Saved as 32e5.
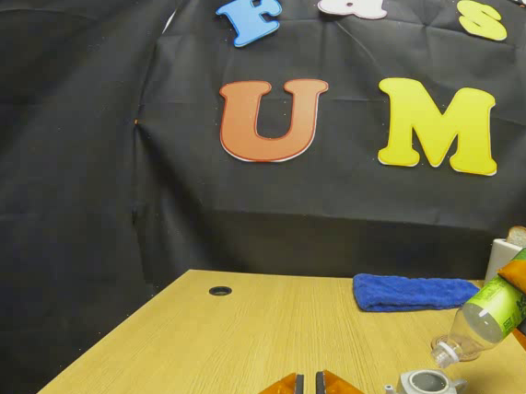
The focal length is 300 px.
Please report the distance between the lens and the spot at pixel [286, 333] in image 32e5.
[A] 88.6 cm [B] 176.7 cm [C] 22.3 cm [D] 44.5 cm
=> [D]
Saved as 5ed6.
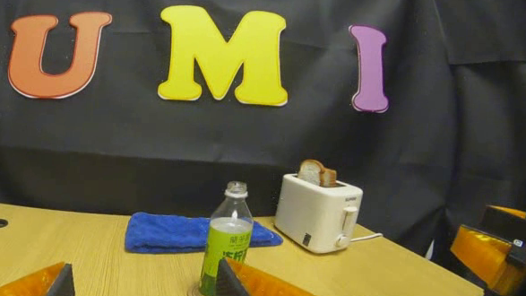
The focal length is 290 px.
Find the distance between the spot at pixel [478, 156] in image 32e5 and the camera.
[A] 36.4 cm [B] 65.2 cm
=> [B]
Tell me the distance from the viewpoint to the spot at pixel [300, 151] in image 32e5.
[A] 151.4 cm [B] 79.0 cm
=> [B]
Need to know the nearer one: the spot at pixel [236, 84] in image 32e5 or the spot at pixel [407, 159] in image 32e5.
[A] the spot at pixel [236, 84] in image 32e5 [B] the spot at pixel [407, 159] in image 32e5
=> [B]
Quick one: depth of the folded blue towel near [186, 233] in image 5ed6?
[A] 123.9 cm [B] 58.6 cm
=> [B]
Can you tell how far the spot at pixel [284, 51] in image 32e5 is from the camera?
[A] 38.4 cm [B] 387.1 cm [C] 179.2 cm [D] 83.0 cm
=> [D]
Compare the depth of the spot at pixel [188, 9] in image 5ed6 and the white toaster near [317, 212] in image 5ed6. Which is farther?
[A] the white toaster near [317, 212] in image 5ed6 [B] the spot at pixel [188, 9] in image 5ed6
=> [B]
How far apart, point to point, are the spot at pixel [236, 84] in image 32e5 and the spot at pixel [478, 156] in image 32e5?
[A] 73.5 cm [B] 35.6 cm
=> [A]
